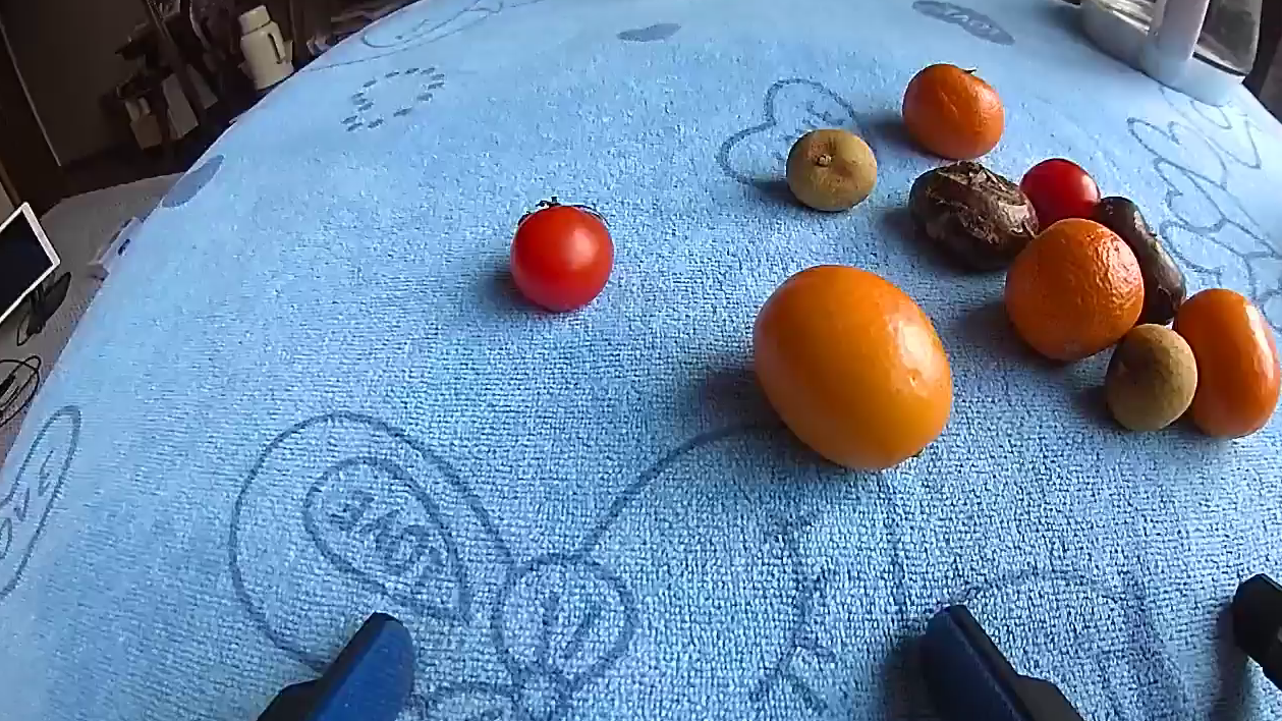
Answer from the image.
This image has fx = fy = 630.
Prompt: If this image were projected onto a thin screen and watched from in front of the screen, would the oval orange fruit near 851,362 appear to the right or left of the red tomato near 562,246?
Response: right

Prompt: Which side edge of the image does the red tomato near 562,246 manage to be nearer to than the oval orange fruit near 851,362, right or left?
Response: left

